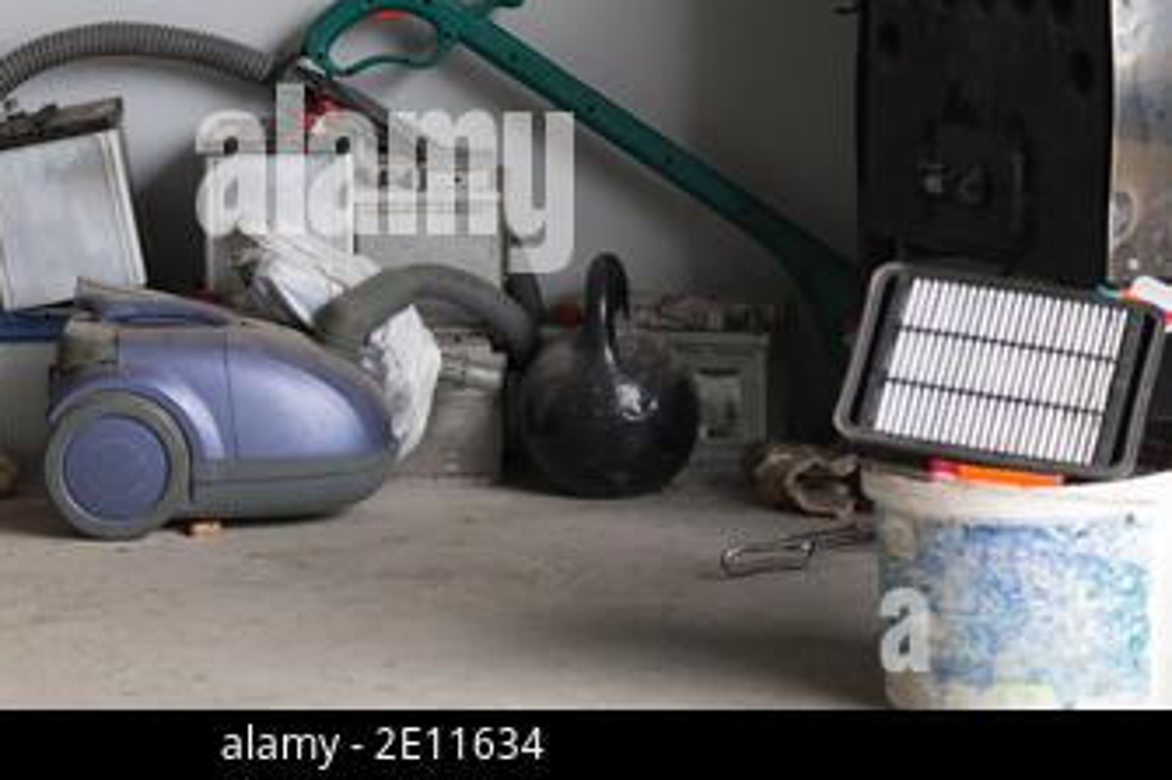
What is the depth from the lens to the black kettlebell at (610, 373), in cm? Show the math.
Edges: (603, 253), (603, 498)
True size across the view ≈ 31.8 cm
Size in the image = 498 − 253 = 245 px
Focal length ≈ 2970 px
Distance from the camera = focal length × true size ÷ size in the image = 2970 × 31.8 ÷ 245 = 385.5 cm
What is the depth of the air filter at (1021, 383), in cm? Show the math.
Edges: (850, 352), (1152, 398)
True size across the view ≈ 29.5 cm
Size in the image = √((1152 − 850)² + (398 − 352)²) = 305 px
Distance from the camera = focal length × true size ÷ size in the image = 2970 × 29.5 ÷ 305 = 287.3 cm
